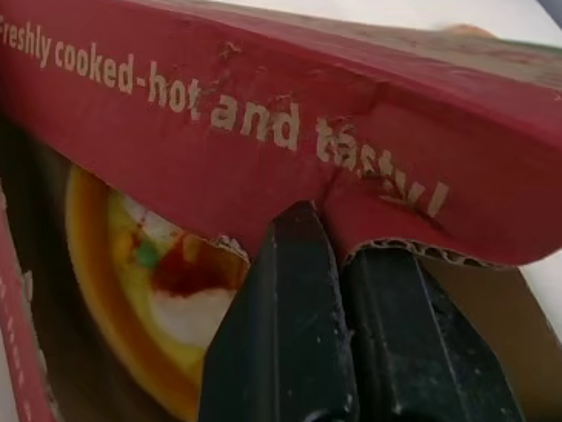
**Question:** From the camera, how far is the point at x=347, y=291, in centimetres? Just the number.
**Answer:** 7.2

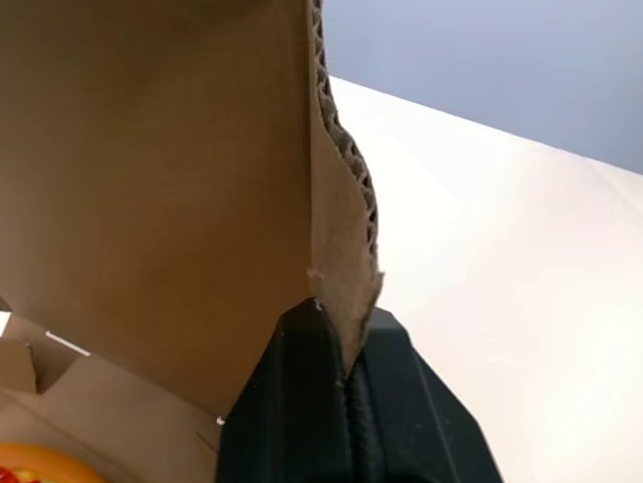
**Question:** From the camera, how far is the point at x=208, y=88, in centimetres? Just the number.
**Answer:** 9.3

